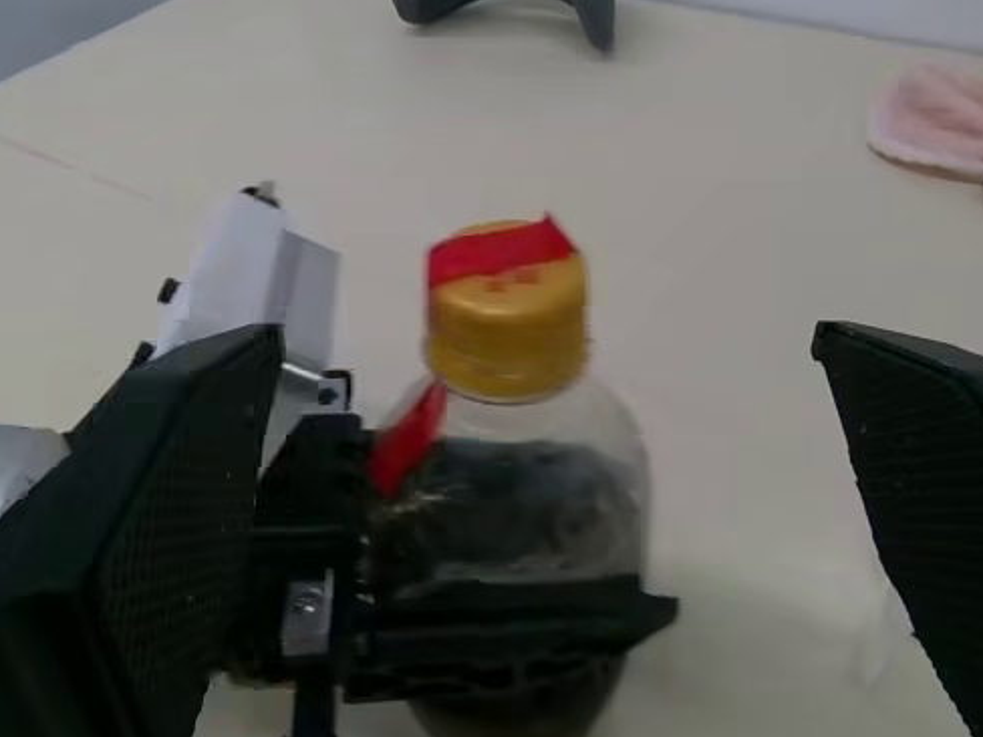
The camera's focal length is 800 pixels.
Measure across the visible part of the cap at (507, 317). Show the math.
Actual size ≈ 3.1 cm
Edge pixels: (507, 222), (507, 397)
Apparent size = 397 - 222 = 175 px
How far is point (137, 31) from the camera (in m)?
0.673
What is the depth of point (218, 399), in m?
0.080
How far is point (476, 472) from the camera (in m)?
0.151
